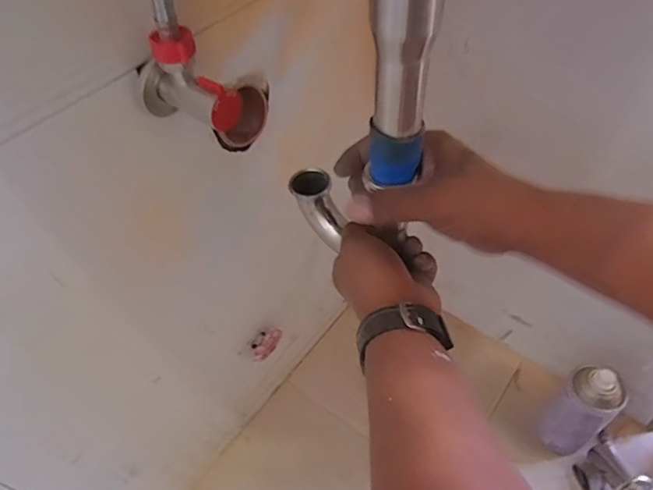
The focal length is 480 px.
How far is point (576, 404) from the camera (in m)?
0.589
